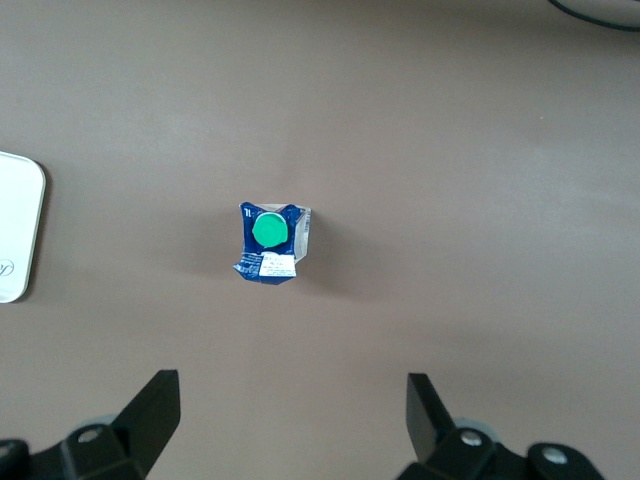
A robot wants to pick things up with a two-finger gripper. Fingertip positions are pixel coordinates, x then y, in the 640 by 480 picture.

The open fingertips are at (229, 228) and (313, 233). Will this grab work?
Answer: Yes

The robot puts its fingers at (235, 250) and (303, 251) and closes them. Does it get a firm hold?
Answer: Yes

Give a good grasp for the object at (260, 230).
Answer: [[236, 240], [307, 245]]

